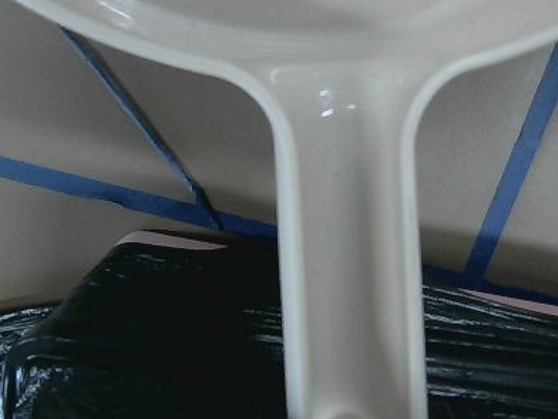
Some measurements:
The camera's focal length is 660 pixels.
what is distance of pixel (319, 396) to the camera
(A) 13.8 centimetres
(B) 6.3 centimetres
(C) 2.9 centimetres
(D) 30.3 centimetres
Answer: A
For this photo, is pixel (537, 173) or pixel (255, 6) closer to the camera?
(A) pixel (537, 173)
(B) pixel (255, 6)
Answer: B
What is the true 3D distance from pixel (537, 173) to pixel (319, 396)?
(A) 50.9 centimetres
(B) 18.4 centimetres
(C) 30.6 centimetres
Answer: B
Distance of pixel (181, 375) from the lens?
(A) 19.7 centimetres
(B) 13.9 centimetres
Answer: A
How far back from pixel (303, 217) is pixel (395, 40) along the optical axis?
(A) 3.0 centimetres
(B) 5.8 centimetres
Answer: A
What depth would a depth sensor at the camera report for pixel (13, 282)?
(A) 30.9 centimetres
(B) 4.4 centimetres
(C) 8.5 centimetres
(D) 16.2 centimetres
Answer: A
